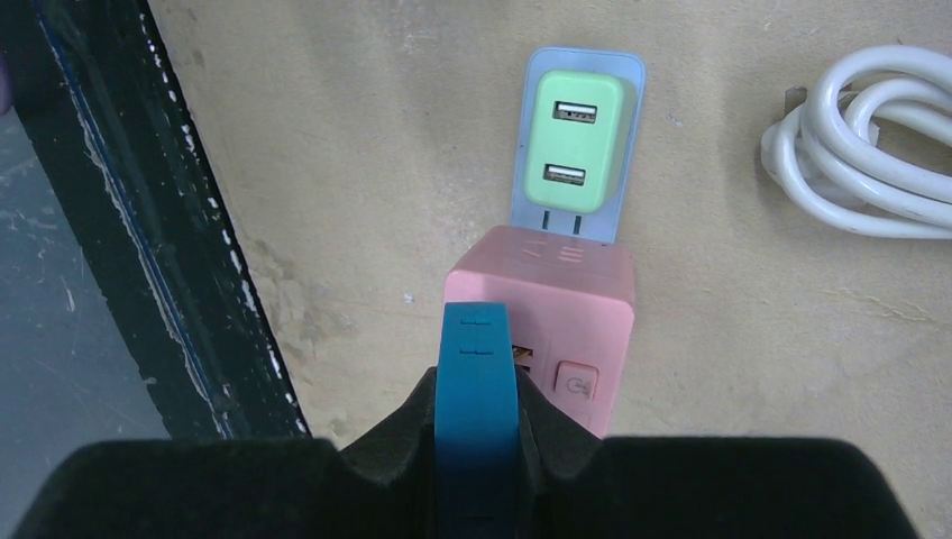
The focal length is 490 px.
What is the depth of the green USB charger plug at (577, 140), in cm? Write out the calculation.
Real size ≈ 3.9 cm
Opposite edges: (565, 209), (590, 72)
Size in pixels = sqrt((590 - 565)^2 + (209 - 72)^2) = 139 px
Distance = focal length * real size / size in pixels = 490 * 3.9 / 139 = 13.7 cm
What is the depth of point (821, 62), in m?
0.18
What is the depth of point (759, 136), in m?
0.19
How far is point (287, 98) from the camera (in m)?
0.24
